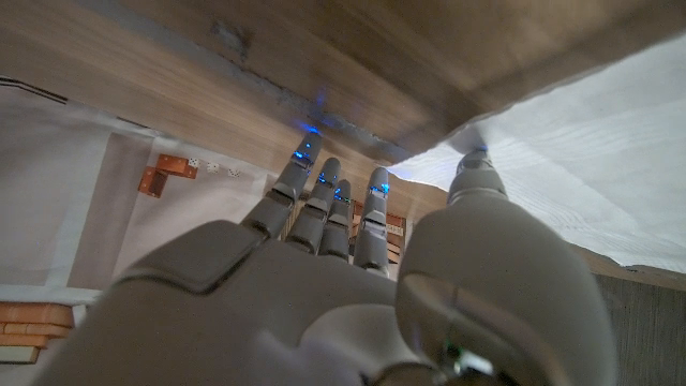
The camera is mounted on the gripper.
which one closer to camera, point (66, 33) or point (155, 236)?
point (66, 33)
Find the depth of point (92, 235). Give it in millimetres. Roughly is fine.
294
Could you check if point (75, 167) is closer to the camera than 200 mm? (yes/no)
No.
Which of point (217, 20) and point (272, 137) is at the greater distance from the camera?
point (272, 137)
What's the distance to point (81, 63) from the camera position (millimetres)? Roughly is fine.
169
What is the distance between point (155, 236) and point (75, 167), measured point to point (millimetres)? Roughly is fine.
113
